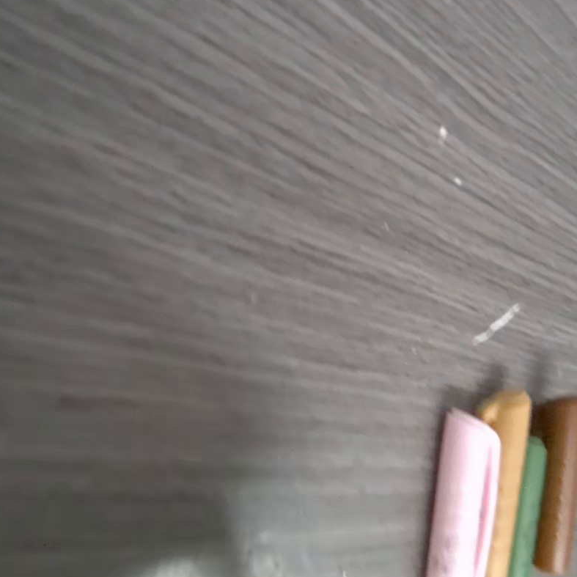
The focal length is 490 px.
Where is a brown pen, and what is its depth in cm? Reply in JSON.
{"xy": [565, 412], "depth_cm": 16.0}
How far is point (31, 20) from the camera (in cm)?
7.7
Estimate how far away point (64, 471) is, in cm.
8.9
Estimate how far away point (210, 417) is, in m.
0.103
